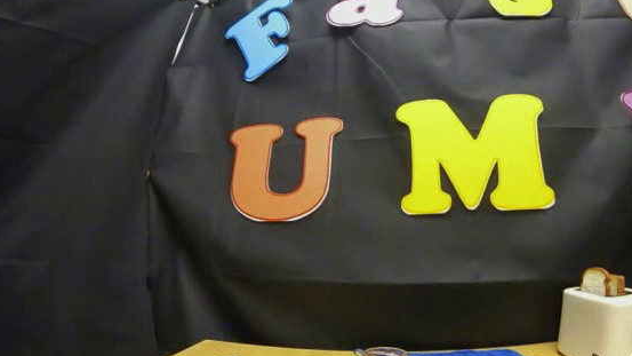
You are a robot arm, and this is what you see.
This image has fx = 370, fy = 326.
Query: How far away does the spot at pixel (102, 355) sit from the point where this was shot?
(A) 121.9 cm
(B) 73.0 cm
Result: B
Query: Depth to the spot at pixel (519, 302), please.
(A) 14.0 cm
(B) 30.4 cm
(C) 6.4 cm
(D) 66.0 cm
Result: D
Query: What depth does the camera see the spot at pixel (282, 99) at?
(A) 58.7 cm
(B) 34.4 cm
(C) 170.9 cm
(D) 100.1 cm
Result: D
